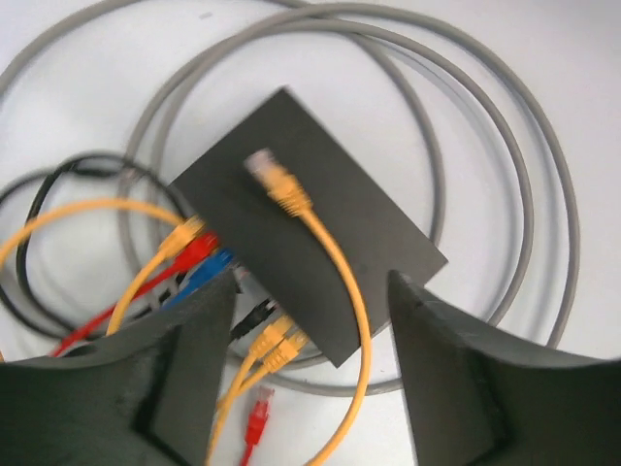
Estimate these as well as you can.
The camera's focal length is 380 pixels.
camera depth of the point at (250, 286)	27.1 cm
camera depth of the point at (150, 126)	27.7 cm
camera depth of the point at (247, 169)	24.5 cm
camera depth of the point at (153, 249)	27.4 cm
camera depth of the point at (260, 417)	26.6 cm
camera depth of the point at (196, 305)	10.6 cm
